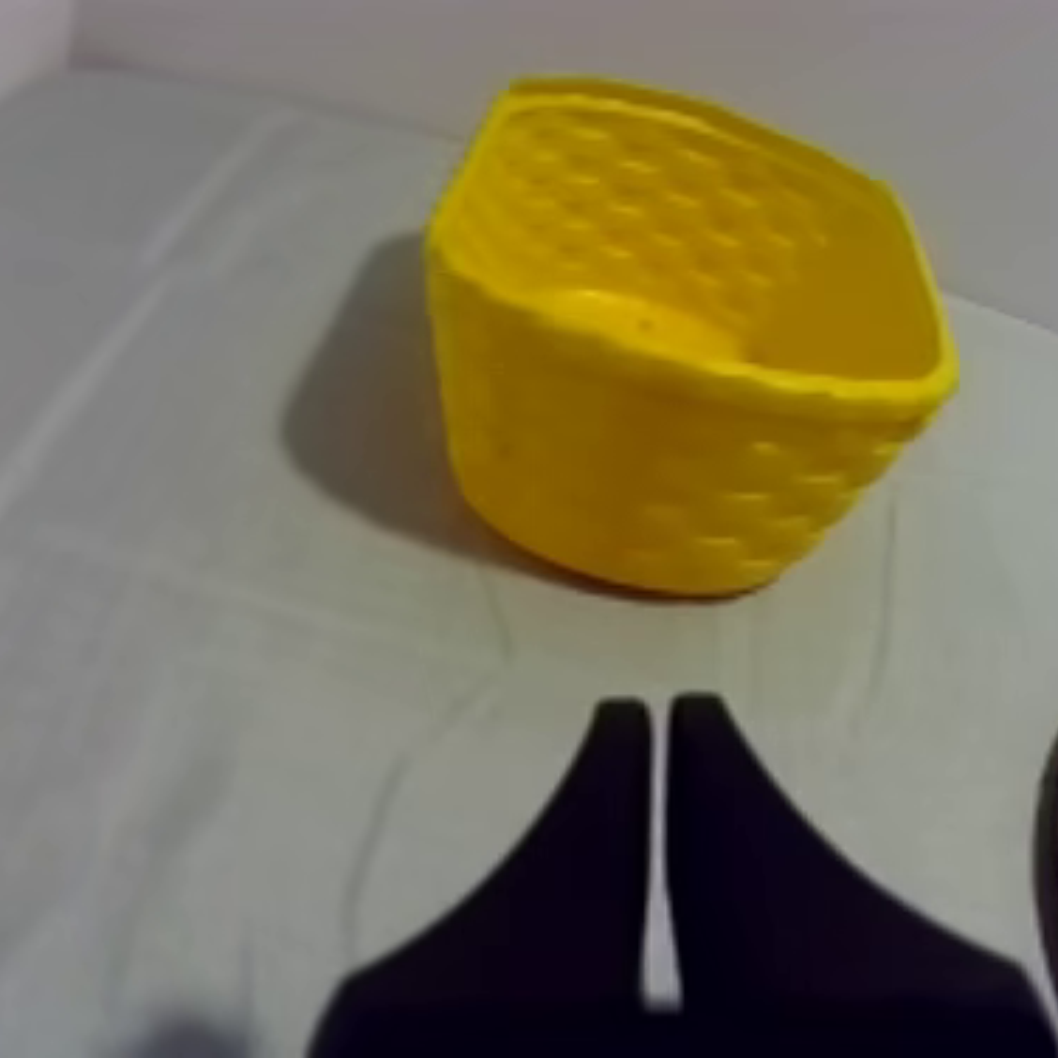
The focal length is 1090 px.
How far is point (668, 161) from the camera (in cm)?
50.8
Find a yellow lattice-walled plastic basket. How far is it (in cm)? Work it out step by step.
Pixel: (620, 431)
Edge pixels: (427, 245), (898, 447)
Apparent span = sqrt((898 - 427)^2 + (447 - 245)^2) = 512 px
Physical span ≈ 17.4 cm
Distance from the camera = focal length * physical span / apparent span = 1090 * 17.4 / 512 = 37.0 cm
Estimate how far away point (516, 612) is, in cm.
39.7
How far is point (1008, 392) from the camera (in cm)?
64.3
